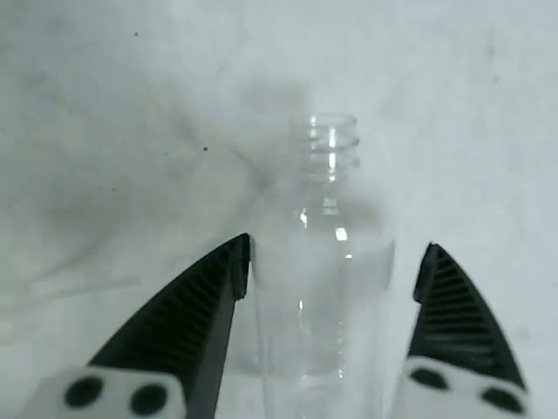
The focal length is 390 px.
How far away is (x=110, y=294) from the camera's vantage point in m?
0.15

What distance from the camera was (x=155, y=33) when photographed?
0.385 ft

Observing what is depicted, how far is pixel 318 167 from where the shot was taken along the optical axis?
0.439 ft

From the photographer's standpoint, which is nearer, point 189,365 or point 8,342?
point 189,365

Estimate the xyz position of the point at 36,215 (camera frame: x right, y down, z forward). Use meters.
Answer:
(-0.087, 0.002, 0.137)

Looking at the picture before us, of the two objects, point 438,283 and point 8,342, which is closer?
point 438,283

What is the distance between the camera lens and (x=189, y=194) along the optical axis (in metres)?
0.14

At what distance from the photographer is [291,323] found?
156 mm

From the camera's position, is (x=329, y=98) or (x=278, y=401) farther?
(x=278, y=401)

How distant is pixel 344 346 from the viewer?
16.0cm

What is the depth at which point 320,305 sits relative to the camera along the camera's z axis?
0.503ft

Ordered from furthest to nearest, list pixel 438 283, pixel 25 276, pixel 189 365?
pixel 25 276, pixel 438 283, pixel 189 365

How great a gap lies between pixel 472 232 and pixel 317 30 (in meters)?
0.09

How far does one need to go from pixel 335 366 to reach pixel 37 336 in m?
0.12

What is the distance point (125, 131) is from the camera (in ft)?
0.42

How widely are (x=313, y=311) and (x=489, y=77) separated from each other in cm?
10.2

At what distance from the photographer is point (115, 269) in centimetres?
14.5

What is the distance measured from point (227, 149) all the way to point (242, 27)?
37mm

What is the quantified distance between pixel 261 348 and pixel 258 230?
53mm

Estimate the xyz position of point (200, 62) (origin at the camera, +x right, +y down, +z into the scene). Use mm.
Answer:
(-27, -45, 121)

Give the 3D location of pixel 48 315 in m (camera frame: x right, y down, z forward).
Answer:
(-0.092, 0.041, 0.152)

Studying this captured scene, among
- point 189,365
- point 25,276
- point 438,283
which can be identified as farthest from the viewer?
point 25,276

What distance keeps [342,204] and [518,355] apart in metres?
0.10
